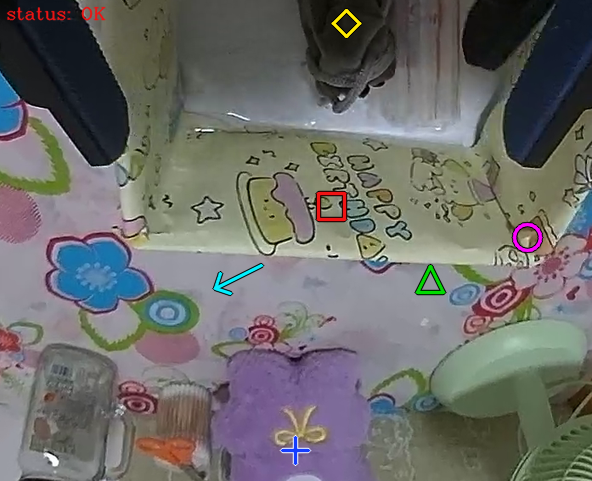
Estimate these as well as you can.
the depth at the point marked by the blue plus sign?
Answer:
roughly 409 mm
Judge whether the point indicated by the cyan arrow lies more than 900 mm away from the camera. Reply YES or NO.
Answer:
NO
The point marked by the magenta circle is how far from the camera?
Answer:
roughly 238 mm
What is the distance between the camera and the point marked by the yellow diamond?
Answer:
roughly 188 mm
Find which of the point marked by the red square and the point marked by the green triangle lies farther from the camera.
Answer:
the point marked by the green triangle
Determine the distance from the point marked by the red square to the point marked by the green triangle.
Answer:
roughly 188 mm
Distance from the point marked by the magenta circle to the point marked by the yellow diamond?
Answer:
roughly 133 mm
